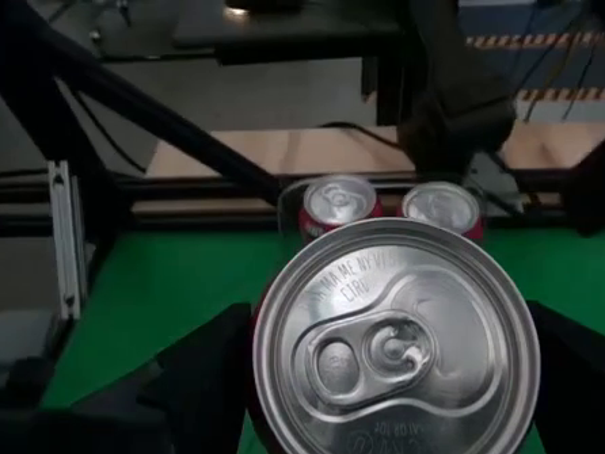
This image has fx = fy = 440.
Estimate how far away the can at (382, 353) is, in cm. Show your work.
True size ≈ 5.7 cm
Edges: (252, 353), (537, 353)
Size in pixels = 537 - 252 = 285 px
Distance = focal length · true size / size in pixels = 440 · 5.7 / 285 = 8.8 cm
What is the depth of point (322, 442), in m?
0.082
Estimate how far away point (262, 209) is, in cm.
51.9
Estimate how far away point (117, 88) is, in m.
0.373
